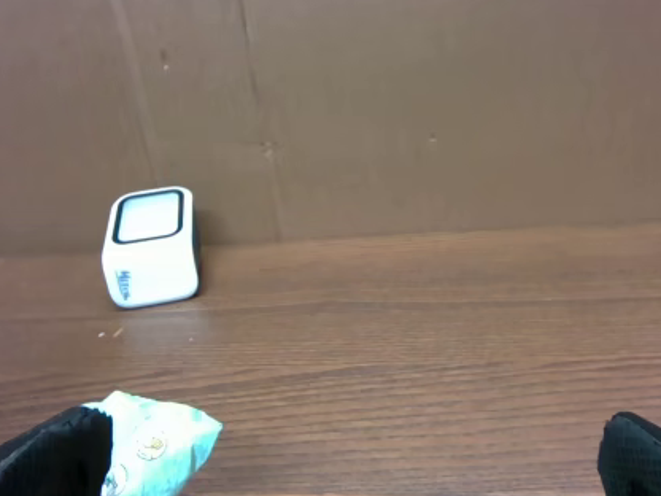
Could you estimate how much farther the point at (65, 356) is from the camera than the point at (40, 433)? 395 mm.
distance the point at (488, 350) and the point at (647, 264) 218 mm.
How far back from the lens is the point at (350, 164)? 606 mm.
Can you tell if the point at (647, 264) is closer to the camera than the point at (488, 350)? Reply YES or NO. NO.
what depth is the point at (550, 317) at 437 mm.
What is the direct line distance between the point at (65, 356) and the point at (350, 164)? 353 mm.
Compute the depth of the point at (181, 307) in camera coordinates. 532 mm.
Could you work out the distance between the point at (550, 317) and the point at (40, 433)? 429 mm.
